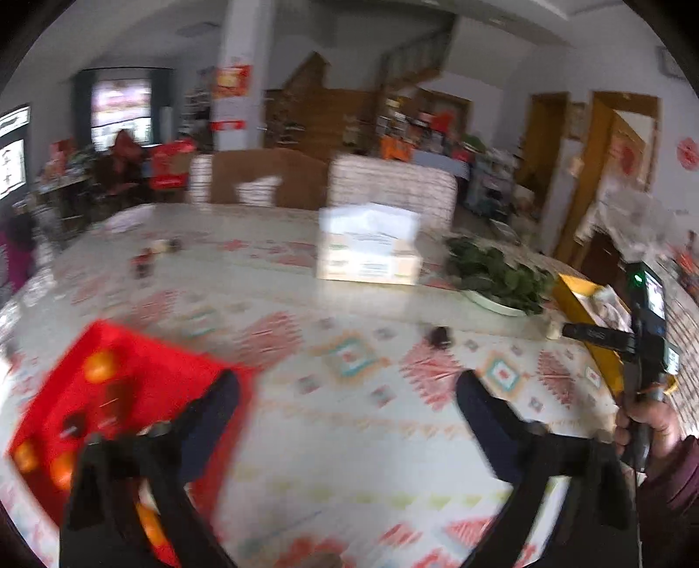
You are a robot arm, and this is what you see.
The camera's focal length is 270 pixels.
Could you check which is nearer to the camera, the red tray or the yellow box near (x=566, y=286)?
That's the red tray.
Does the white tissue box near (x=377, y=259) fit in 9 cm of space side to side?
yes
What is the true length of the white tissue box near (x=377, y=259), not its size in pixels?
That's around 14.4 cm.
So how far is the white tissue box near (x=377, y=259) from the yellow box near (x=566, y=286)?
Close to 37.3 cm.
